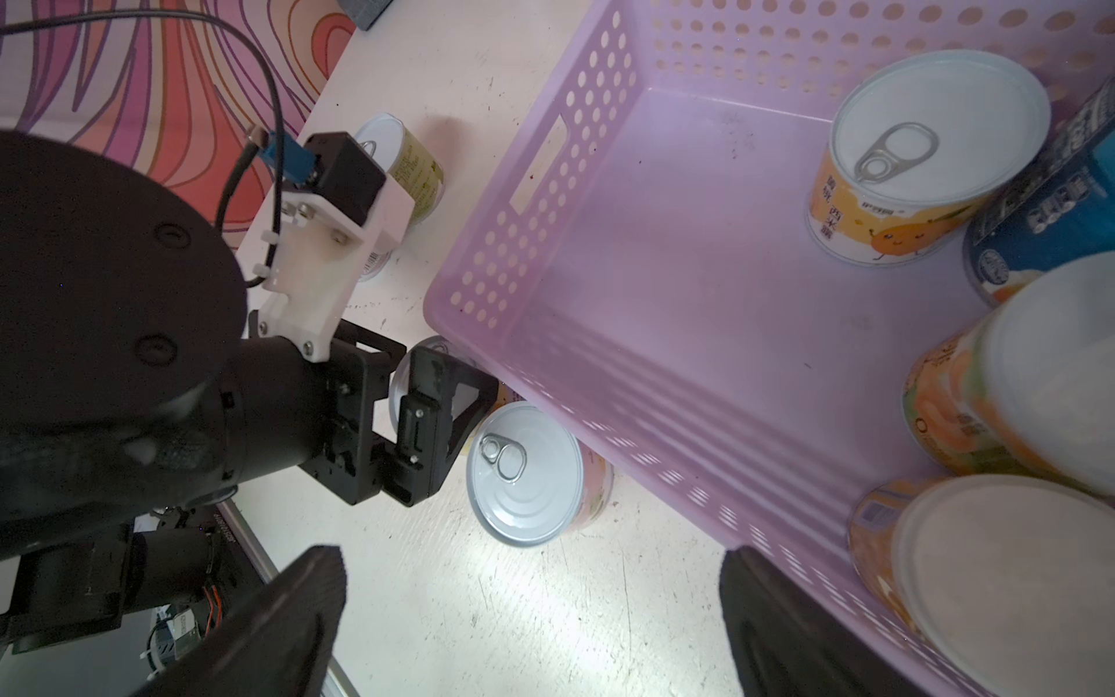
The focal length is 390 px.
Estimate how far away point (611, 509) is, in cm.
25.8
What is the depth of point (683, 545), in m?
0.237
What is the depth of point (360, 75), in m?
0.533
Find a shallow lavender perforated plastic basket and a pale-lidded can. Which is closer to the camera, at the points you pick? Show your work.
Shallow lavender perforated plastic basket: pixel (652, 301), depth ≈ 28.2 cm
Pale-lidded can: pixel (942, 126), depth ≈ 18.2 cm
Compare the depths: 18.2 < 28.2
Answer: pale-lidded can
